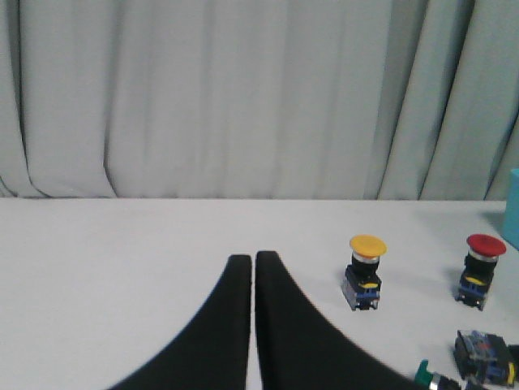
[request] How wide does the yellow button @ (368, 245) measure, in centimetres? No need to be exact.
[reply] I'd say 4 cm.
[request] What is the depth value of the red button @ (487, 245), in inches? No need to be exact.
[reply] I'd say 18 in.
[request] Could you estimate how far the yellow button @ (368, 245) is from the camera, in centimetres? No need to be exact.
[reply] About 43 cm.
